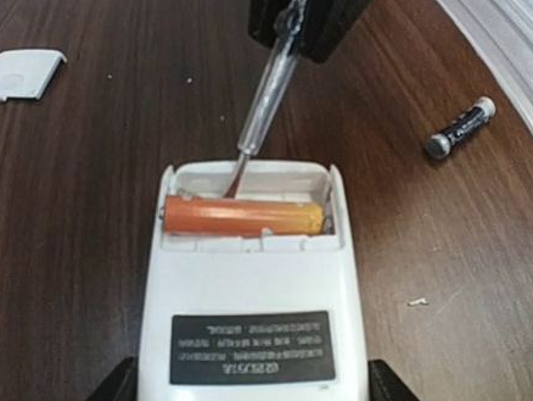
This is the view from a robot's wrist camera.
- I'm trying to figure out the layout here. Is the white cover at (20, 73) on the left or the right of the remote control at (251, 291) in the photo?
= left
- Horizontally speaking, does the dark battery at (458, 128) need to move left or right to be in the middle of the image?
= left
- hey, in this photo is the dark battery at (458, 128) on the left or right side of the orange battery at (245, 216)?
= right
- Considering only the image's vertical axis, to reach the dark battery at (458, 128), which way does the remote control at (251, 291) need to move?
= up
- Would getting the orange battery at (245, 216) to the white cover at (20, 73) involve moving it closer to the camera or farther from the camera?
= farther
- The dark battery at (458, 128) is fixed. To meet it, should the remote control at (251, 291) go farther from the camera or closer to the camera? Reply with one of those two words.
= farther
